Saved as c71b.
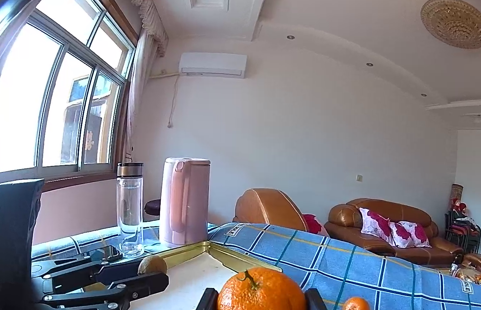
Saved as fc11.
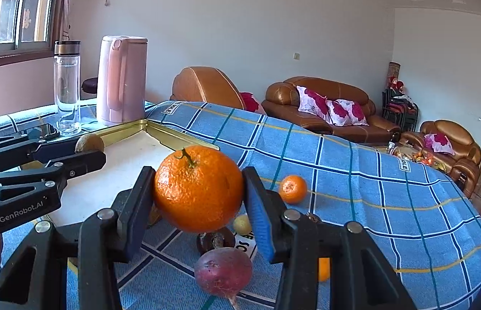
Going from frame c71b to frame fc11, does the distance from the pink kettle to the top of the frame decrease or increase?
decrease
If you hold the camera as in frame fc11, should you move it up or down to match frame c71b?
up
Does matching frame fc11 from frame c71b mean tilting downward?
yes
